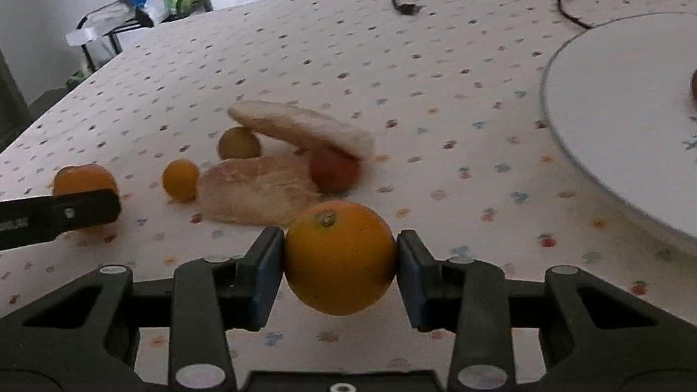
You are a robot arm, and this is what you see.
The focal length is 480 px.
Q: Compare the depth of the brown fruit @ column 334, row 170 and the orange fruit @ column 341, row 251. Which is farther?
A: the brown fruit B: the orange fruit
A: A: the brown fruit
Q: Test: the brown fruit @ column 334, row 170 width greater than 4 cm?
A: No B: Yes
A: A: No
